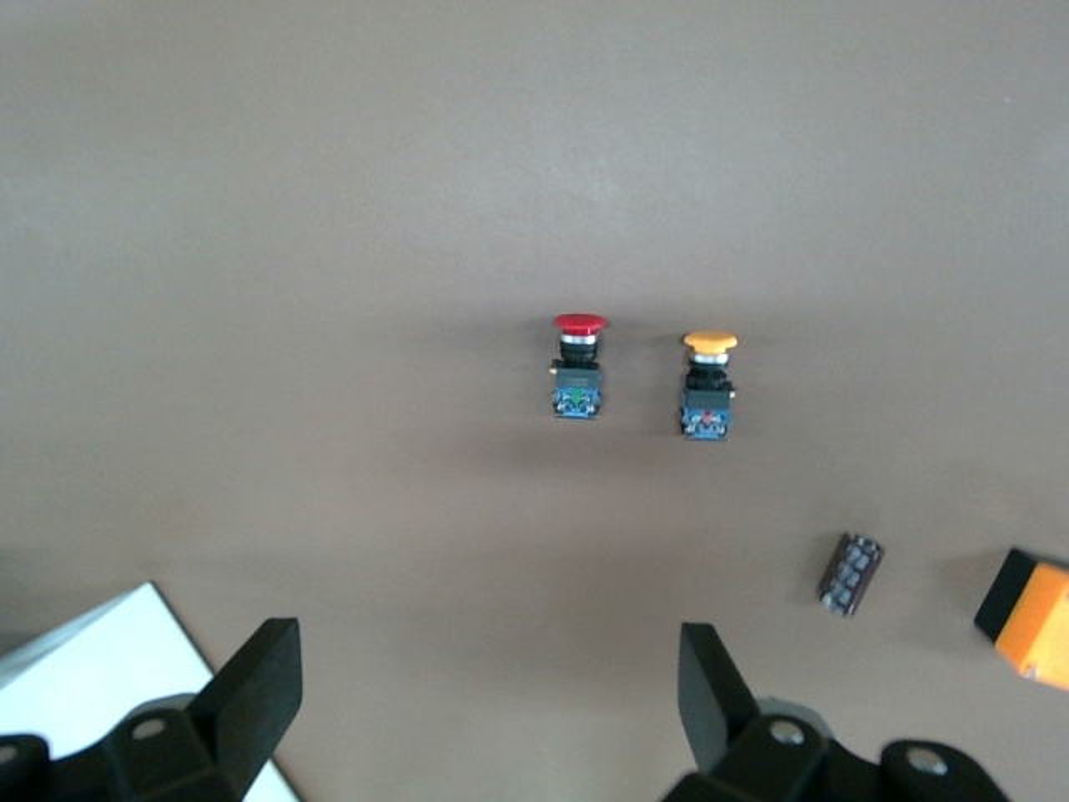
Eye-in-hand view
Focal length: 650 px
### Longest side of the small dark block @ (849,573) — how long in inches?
About 2.6 inches.

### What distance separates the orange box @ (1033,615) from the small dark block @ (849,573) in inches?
About 5.1 inches.

